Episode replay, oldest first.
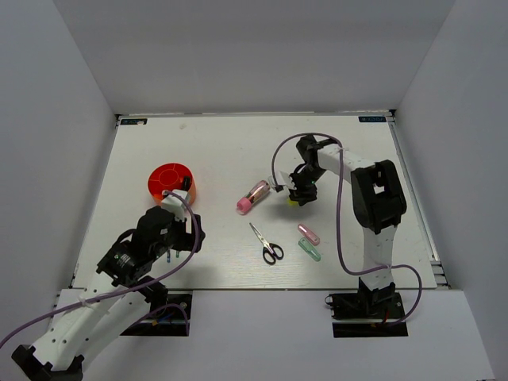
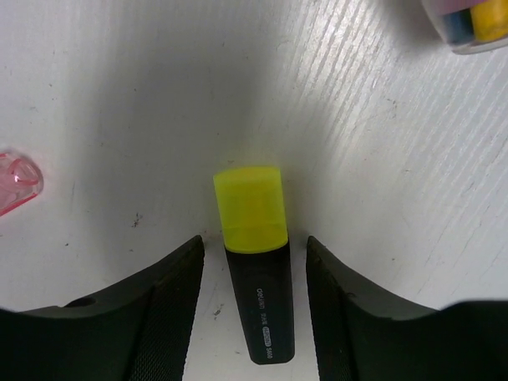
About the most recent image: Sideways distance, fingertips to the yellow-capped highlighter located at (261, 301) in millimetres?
4 millimetres to the right

